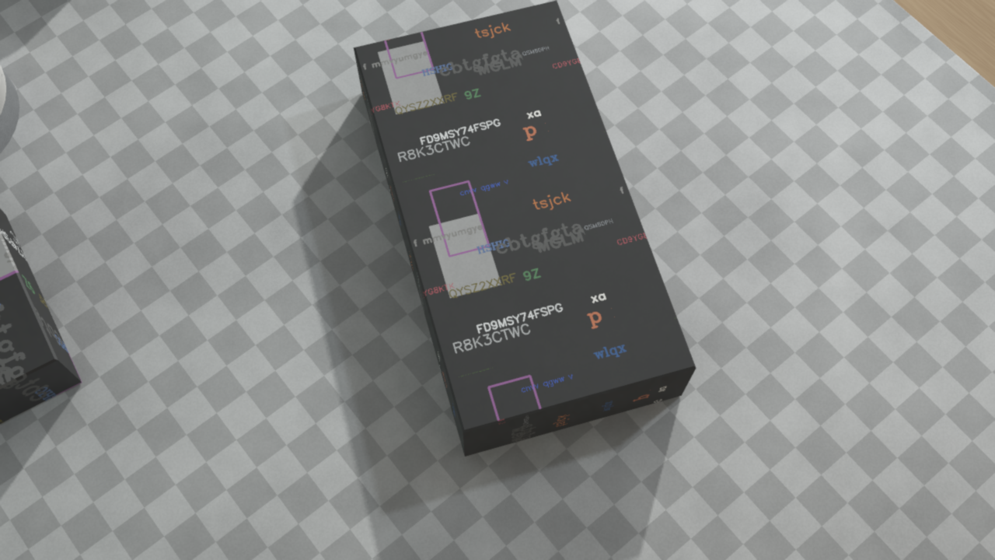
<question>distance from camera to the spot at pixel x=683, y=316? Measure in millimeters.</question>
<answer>I'd estimate 454 mm.</answer>
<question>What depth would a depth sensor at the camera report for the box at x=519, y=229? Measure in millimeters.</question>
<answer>Somewhere near 430 mm.</answer>
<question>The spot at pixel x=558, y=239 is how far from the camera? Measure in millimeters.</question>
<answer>About 429 mm from the camera.</answer>
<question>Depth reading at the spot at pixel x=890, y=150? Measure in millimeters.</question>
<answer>It's about 486 mm away.</answer>
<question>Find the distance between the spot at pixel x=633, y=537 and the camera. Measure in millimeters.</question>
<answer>It's about 419 mm away.</answer>
